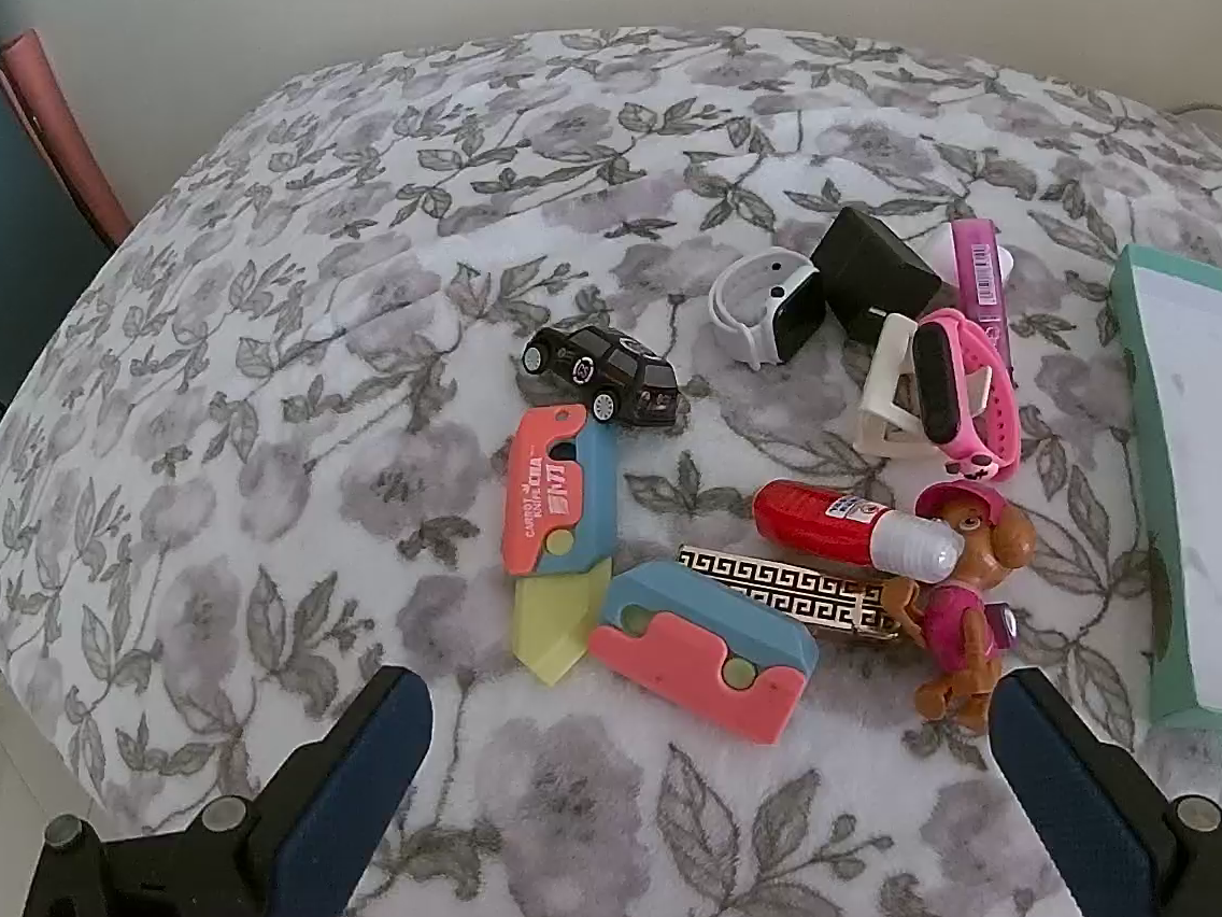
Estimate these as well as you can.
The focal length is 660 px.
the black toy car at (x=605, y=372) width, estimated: 3.2 cm
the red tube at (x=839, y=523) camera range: 21.1 cm
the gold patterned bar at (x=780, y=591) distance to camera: 22.3 cm
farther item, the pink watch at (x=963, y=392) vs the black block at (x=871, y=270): the black block
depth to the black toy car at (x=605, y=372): 25.6 cm
